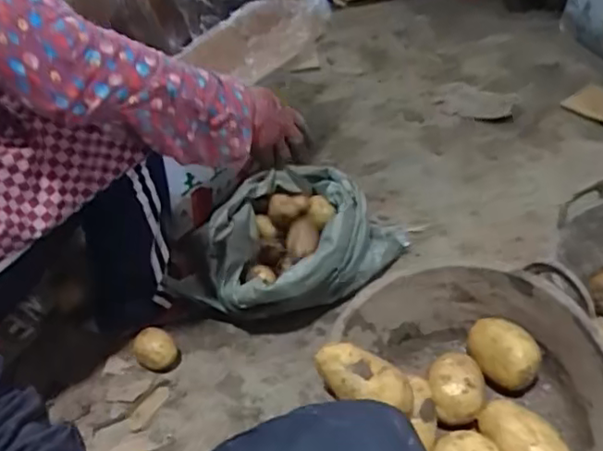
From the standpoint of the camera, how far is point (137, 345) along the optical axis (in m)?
0.952

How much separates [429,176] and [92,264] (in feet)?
2.394

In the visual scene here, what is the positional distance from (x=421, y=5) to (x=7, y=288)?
4.065ft

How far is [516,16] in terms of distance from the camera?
70.87 inches

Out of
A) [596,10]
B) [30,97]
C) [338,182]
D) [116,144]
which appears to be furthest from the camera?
[596,10]

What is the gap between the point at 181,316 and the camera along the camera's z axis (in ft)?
3.367

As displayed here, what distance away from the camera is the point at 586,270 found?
101.4 cm

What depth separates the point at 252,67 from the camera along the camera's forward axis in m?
1.004

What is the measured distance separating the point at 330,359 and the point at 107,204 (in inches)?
14.23

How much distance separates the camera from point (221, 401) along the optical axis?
37.02 inches

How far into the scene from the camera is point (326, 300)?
103.8 cm

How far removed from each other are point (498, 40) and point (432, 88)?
282 millimetres

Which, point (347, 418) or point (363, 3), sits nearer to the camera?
point (347, 418)

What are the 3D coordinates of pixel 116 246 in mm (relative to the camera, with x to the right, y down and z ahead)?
(-266, 30, 908)

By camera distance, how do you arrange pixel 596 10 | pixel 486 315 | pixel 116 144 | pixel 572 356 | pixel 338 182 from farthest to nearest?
pixel 596 10
pixel 338 182
pixel 486 315
pixel 572 356
pixel 116 144

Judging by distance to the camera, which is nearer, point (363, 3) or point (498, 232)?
point (498, 232)

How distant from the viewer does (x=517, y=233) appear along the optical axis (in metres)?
1.202

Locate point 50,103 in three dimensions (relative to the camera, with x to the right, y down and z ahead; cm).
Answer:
(-24.4, -11.8, 61.5)

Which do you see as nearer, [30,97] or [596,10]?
[30,97]

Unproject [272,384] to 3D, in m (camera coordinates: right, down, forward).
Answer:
(-0.044, 0.240, 0.953)

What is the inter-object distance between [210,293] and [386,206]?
42.4 cm

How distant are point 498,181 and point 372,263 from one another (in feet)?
1.177

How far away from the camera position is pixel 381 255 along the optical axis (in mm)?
1104
